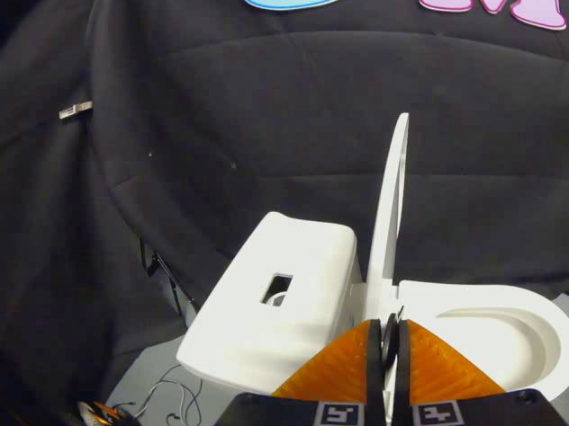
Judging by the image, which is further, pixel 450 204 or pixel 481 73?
pixel 450 204

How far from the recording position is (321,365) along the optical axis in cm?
10.0

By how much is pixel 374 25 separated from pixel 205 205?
789mm

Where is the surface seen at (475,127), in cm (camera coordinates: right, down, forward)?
(43.7, -24.0, 54.8)

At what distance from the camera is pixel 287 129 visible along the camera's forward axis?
2.316ft

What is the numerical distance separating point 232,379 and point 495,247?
2.872ft

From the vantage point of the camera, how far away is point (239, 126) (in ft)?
2.411

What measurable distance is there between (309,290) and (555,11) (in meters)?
0.888

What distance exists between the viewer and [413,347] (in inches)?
4.04

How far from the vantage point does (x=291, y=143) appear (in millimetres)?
727

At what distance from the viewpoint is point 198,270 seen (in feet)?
4.146

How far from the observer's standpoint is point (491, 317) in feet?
1.749

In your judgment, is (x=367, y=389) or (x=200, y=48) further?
(x=200, y=48)

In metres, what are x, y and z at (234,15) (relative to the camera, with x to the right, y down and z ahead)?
(-0.185, -0.531, 0.544)

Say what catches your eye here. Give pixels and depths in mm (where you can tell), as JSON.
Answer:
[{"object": "white tank", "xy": [275, 304], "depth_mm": 427}, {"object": "white toilet lid", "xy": [390, 215]}]

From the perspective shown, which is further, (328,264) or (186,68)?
(186,68)

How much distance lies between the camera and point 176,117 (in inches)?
30.74

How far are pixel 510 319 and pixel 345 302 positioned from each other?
1.516 ft
